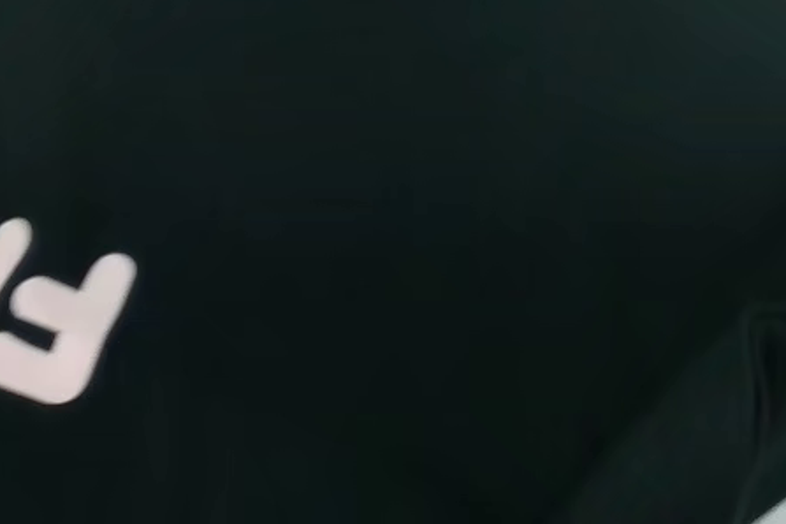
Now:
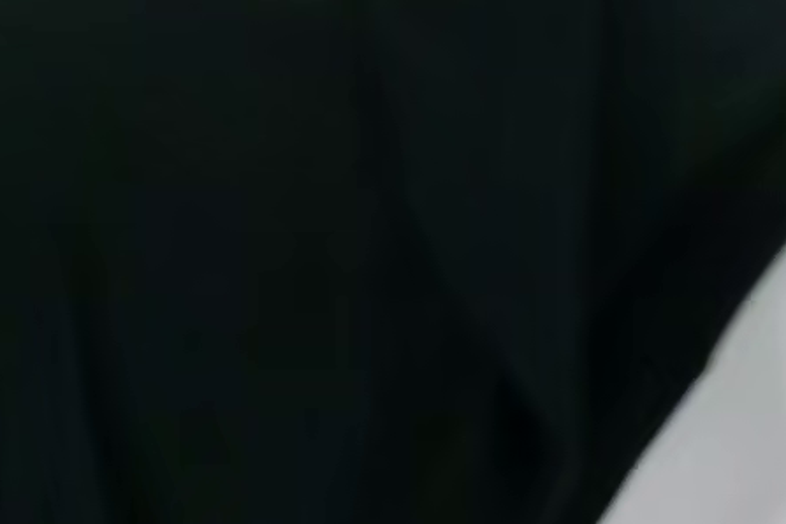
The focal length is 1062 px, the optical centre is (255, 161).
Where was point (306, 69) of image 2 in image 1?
[47, 501]
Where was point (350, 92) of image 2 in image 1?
out of view
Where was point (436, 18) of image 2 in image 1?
[178, 440]
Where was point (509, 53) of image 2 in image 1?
[249, 475]
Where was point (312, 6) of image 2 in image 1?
[53, 431]
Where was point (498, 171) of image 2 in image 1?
out of view
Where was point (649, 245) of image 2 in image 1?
out of view
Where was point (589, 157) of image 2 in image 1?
out of view
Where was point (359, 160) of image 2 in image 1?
out of view
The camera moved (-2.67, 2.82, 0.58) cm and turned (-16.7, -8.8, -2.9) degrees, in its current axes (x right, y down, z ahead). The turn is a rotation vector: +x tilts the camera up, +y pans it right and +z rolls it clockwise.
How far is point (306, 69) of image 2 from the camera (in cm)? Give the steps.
Match in image 1: (47, 501)
Lens distortion: small
With the camera's turn undone = (47, 501) rotated by (16.7, 8.8, 2.9) degrees = (211, 171)
Parallax in y = 171 − 69 = 102 px
Pixels from centre = 171 − 161 = 10 px
Depth = (focal length × move down − pixels from centre × move ahead) ÷ parallax = (1062 × 2.82 − 10 × 0.58) ÷ 102 = (2994.84 − 5.8) ÷ 102 = 2989.04 ÷ 102 = 29.3 cm
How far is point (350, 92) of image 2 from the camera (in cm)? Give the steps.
Match in image 1: out of view, so can't triangulate
Depth by eye ≈ 29.4 cm
